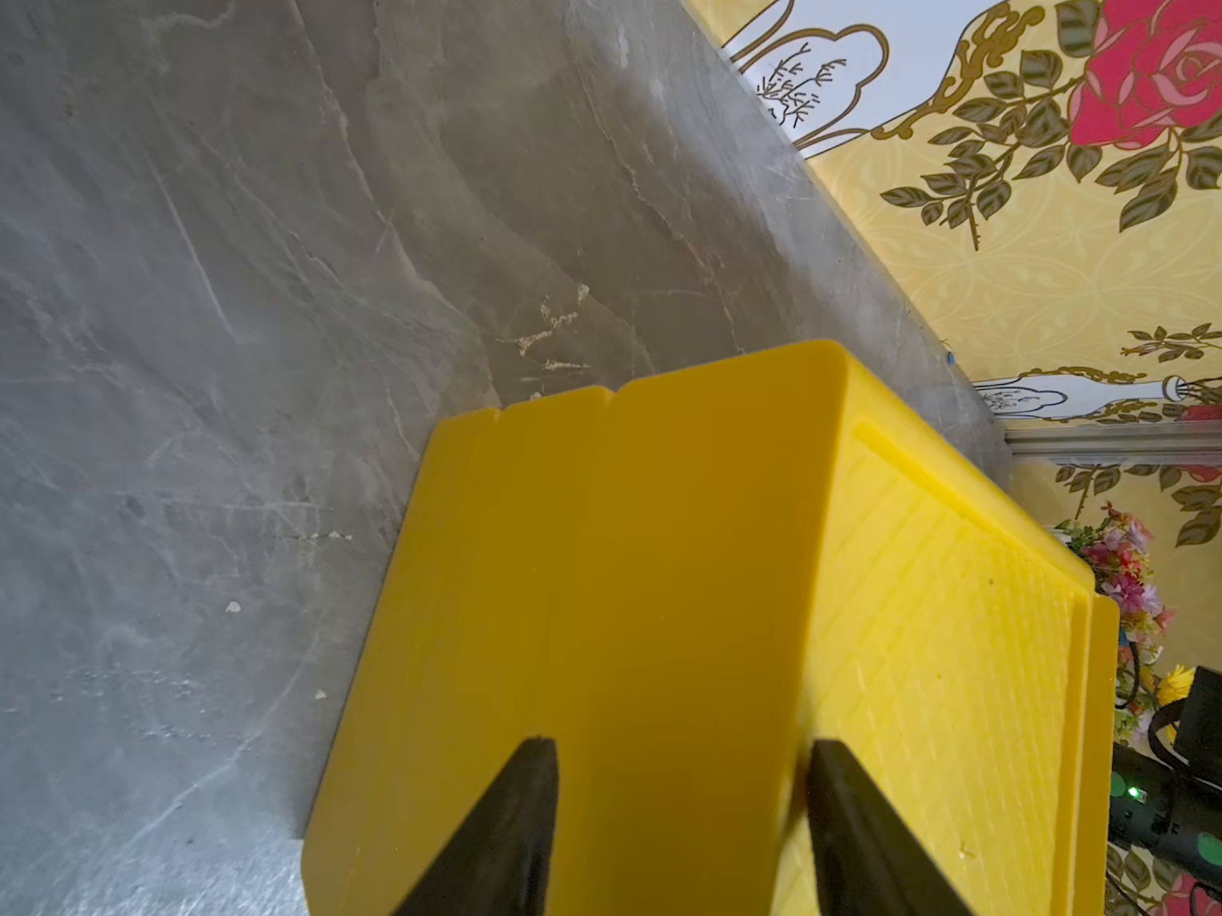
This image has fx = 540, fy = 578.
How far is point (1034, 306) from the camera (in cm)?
58.9
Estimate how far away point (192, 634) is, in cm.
20.5
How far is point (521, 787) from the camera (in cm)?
8.3
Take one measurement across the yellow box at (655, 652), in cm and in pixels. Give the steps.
True size ≈ 30.8 cm
Edges: (364, 652), (1112, 652)
Size in the image = 1112 - 364 = 748 px
